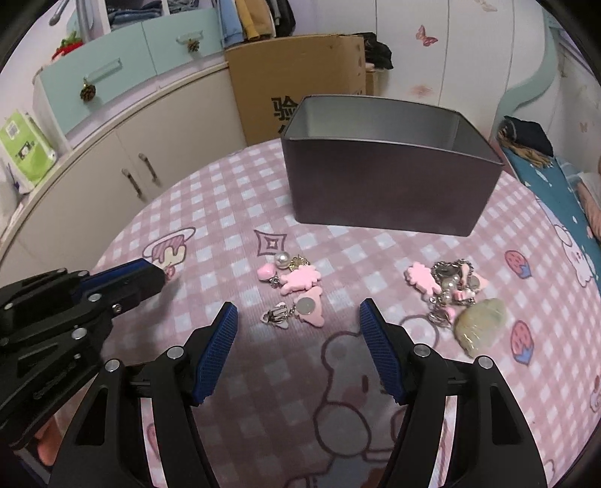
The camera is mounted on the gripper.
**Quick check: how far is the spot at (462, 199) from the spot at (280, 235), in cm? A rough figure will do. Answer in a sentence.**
They're about 13 cm apart.

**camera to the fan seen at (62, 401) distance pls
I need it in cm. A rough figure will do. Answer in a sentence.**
I can't find the fan in this picture.

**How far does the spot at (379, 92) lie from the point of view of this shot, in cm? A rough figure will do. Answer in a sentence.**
The depth is 110 cm.

